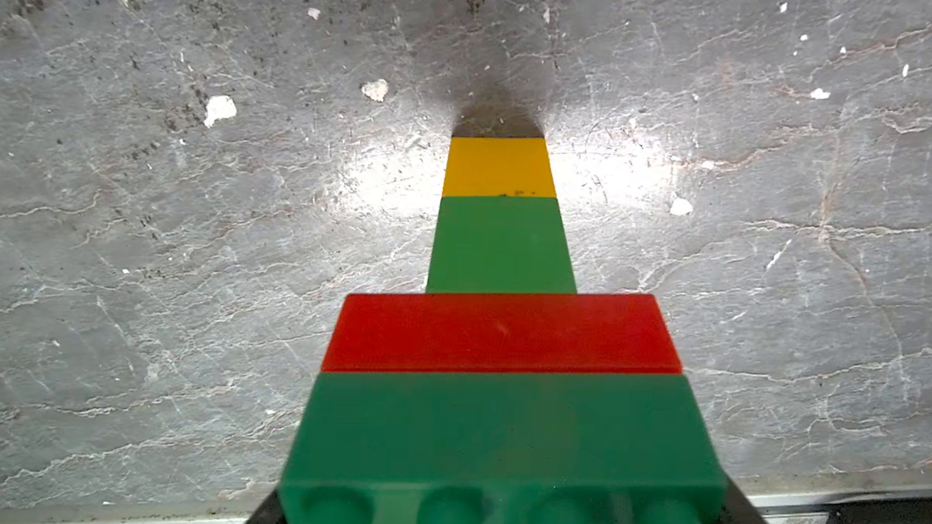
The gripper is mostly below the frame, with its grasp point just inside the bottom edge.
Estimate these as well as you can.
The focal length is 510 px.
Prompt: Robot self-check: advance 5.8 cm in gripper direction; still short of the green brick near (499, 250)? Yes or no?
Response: no

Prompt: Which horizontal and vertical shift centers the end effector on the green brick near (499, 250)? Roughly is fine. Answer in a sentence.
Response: That's 0 cm left and 2 cm up.

